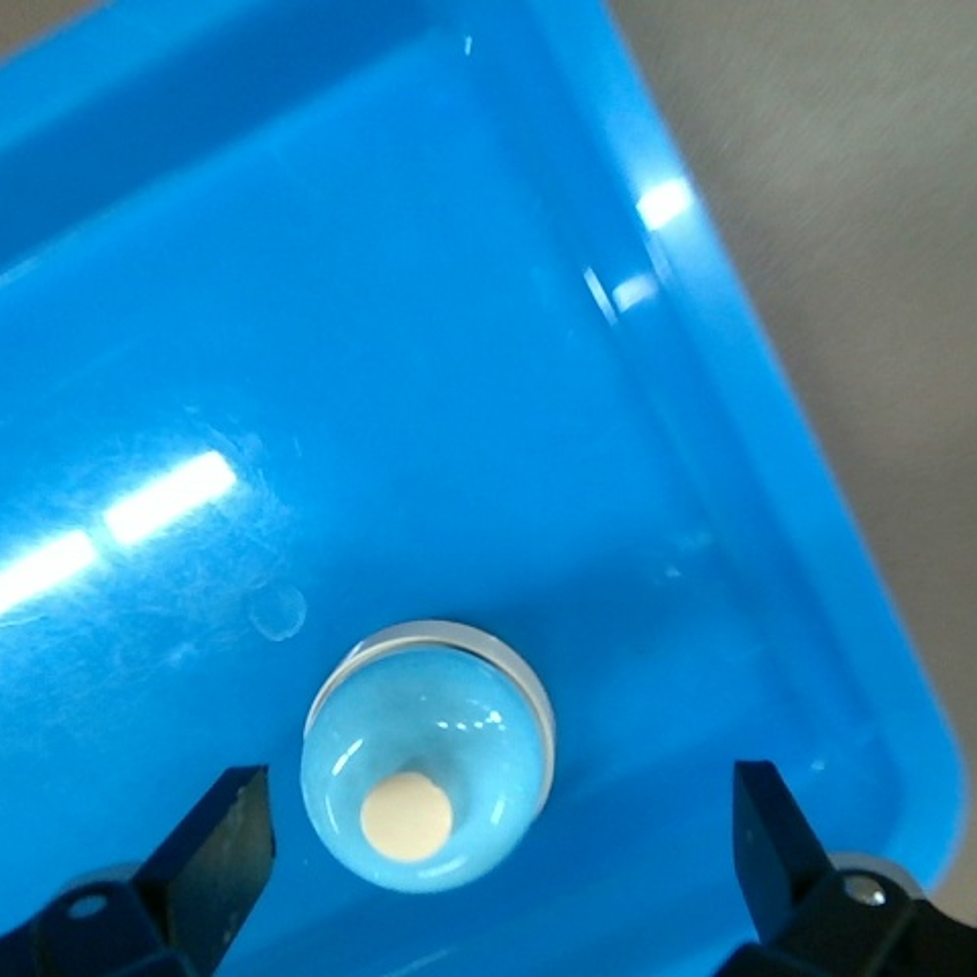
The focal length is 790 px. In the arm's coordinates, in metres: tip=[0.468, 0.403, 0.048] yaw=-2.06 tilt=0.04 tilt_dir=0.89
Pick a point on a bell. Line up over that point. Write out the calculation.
Bell: pixel (428, 760)
Spot straight below the gripper: (509, 734)
Error right in the picture ≈ -0.018 m
Error up in the picture ≈ -0.003 m
Picture right, in the arm's axes = (cos(yaw), sin(yaw)) = (cos(-2.06), sin(-2.06)) = (-0.470, -0.883)
Picture up, in the arm's axes = (-sin(yaw), cos(yaw)) = (0.883, -0.470)
Move = error right * picture right + error up * picture up = -0.018 * (-0.470, -0.883) + (-0.003) * (0.883, -0.470) = (0.006, 0.017) m
Target = tip + move = (0.468, 0.403) + (0.006, 0.017) = (0.474, 0.420) m
Distance to move = sqrt(0.006^2 + 0.017^2) = 0.018 m
Lined up already (within 0.02 m)? 0.018 < 0.02, so yes
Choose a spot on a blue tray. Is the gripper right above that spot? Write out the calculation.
Blue tray: pixel (82, 306)
Spot straight below the gripper: (509, 734)
Error right in the picture ≈ -0.110 m
Error up in the picture ≈ 0.105 m
Picture right, in the arm's axes = (cos(yaw), sin(yaw)) = (cos(-2.06), sin(-2.06)) = (-0.470, -0.883)
Picture up, in the arm's axes = (-sin(yaw), cos(yaw)) = (0.883, -0.470)
Move = error right * picture right + error up * picture up = -0.110 * (-0.470, -0.883) + 0.105 * (0.883, -0.470) = (0.144, 0.048) m
Target = tip + move = (0.468, 0.403) + (0.144, 0.048) = (0.612, 0.451) m
Distance to move = sqrt(0.144^2 + 0.048^2) = 0.152 m
Lined up (within 0.02 m)? 0.152 >= 0.02, so no
